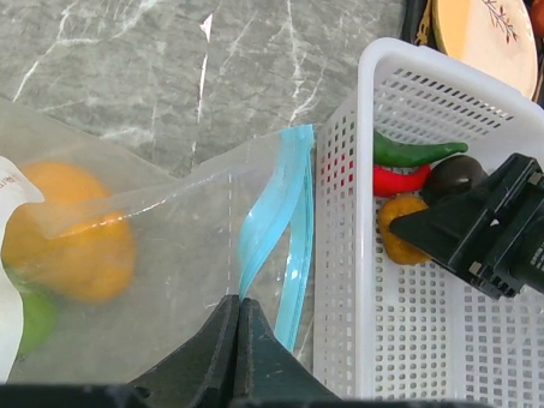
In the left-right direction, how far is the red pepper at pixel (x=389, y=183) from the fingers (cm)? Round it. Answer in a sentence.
The side-to-side move that centers the gripper on the red pepper at pixel (x=389, y=183) is 12 cm to the right.
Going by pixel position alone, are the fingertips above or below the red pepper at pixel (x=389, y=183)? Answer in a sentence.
The fingertips appear below the red pepper at pixel (x=389, y=183) in the image.
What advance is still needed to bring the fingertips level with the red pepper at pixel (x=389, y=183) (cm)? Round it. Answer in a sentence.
The fingertips would draw level with the red pepper at pixel (x=389, y=183) after a forward move of 25 cm.
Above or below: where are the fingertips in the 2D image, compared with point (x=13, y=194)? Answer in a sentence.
In the 2D image, the fingertips are below point (x=13, y=194).
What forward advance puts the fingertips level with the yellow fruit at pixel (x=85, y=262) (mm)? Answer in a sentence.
The along-axis distance from the fingertips to the yellow fruit at pixel (x=85, y=262) works out to 115 mm.
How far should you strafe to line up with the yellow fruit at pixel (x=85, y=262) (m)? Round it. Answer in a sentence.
Compared with the fingertips, the yellow fruit at pixel (x=85, y=262) sits off to the side by 0.12 m to the left.
